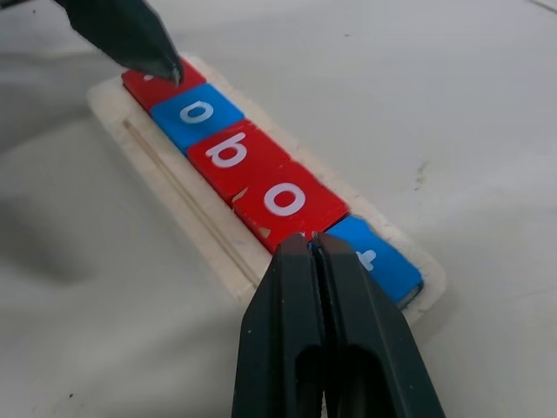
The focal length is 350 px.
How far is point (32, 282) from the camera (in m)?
0.12
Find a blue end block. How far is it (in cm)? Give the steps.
Pixel: (200, 112)
Endpoints: (165, 132), (225, 96)
Size in pixels = sqrt((225 - 165)^2 + (132 - 96)^2) = 70 px
Real size: about 3.1 cm
Depth = focal length * real size / size in pixels = 350 * 3.1 / 70 = 15.5 cm
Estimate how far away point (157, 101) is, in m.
0.15
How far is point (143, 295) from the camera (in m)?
0.12
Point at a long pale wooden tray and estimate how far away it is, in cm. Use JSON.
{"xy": [232, 252], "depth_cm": 11.7}
